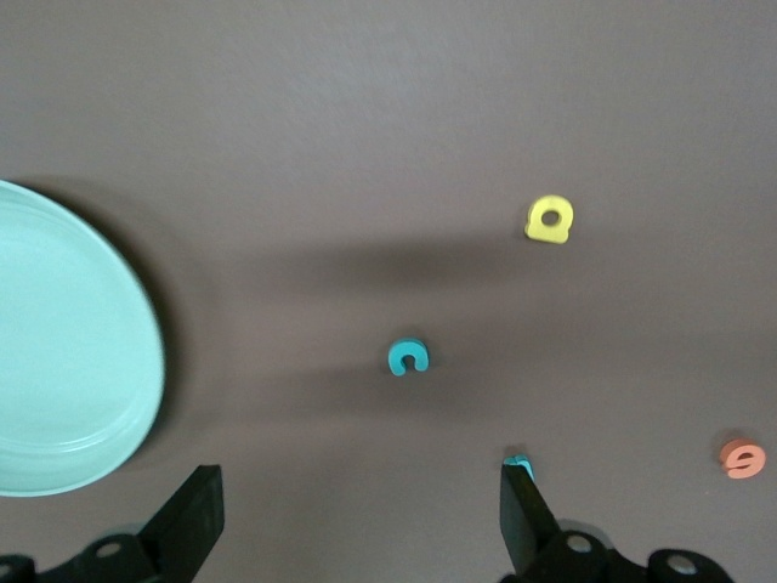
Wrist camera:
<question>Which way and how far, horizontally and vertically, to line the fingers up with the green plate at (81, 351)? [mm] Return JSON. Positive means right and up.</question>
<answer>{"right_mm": -183, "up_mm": 17}</answer>
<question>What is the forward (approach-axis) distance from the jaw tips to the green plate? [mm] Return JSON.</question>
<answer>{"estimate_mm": 128}</answer>
